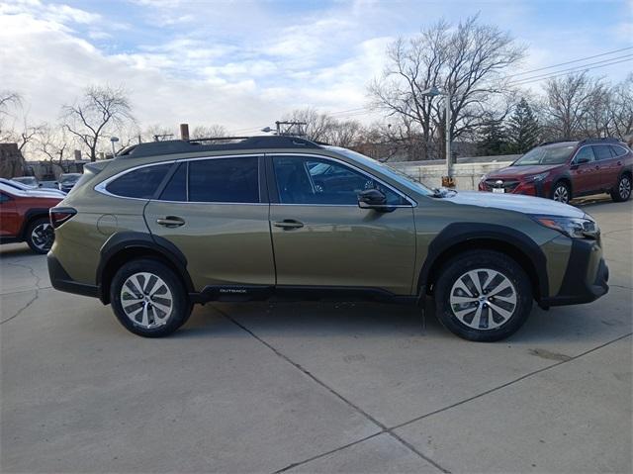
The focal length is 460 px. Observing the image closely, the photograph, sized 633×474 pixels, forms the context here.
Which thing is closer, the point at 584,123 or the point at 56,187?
the point at 56,187

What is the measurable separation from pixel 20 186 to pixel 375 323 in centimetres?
924

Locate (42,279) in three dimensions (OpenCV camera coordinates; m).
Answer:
(-4.16, 0.64, 7.03)

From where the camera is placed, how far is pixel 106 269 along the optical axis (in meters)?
4.28

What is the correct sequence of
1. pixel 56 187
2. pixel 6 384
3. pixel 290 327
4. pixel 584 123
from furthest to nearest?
pixel 584 123 > pixel 56 187 > pixel 290 327 > pixel 6 384

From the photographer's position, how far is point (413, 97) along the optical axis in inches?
2255

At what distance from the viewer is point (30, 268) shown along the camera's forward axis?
7.91 meters

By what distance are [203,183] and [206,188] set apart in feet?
0.18

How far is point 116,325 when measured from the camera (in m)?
4.73

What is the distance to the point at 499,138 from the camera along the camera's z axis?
53.5m

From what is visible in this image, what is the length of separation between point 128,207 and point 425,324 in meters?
2.94

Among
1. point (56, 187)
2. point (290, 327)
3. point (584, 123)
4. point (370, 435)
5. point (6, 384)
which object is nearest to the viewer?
point (370, 435)

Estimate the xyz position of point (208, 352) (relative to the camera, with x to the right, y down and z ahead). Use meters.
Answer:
(-0.91, 0.98, 3.92)

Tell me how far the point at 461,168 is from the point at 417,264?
16.3 m

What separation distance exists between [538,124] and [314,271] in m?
57.7

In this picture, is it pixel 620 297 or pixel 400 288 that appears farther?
pixel 620 297

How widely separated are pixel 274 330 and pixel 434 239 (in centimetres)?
170

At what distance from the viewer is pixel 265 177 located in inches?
161

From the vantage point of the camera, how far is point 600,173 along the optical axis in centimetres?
1169

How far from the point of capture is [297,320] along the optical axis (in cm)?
458

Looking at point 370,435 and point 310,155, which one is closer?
point 370,435

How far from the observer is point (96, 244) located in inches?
166

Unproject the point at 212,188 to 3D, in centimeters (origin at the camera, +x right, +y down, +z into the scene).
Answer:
(-94, -44, 417)
